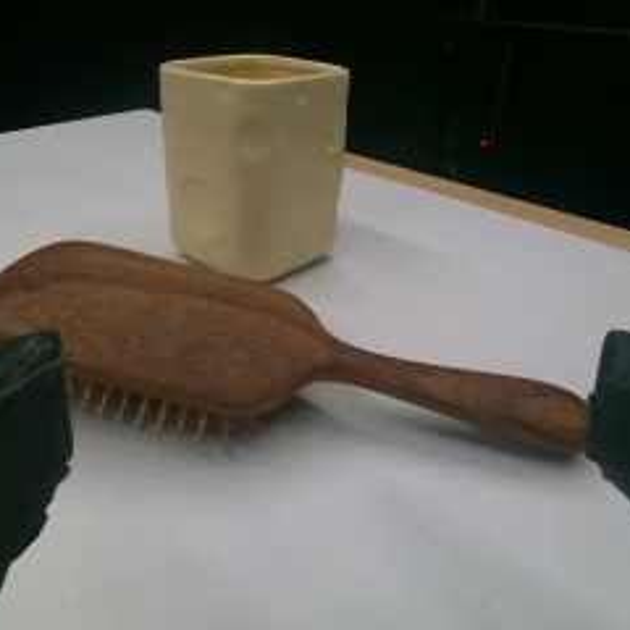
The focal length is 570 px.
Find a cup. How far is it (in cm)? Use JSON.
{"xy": [253, 164], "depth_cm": 27.8}
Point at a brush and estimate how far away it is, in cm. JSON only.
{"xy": [198, 342], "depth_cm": 20.0}
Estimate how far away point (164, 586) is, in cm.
16.5
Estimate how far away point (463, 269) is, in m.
0.348
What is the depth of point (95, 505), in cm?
18.9
